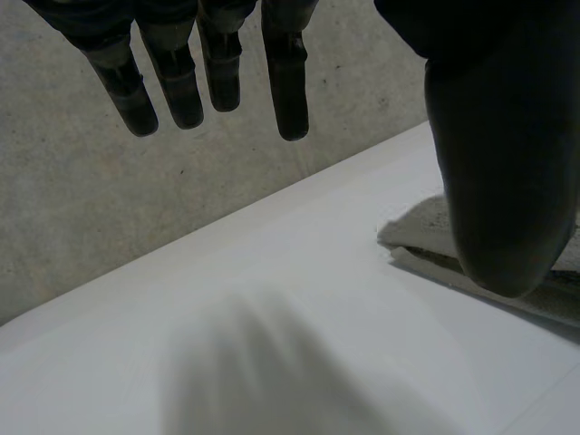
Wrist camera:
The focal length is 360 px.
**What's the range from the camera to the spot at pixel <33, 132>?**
Around 502 mm.

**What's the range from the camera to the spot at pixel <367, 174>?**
Around 581 mm.

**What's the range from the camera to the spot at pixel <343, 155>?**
Around 695 mm.

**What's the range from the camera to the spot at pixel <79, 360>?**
Around 339 mm.

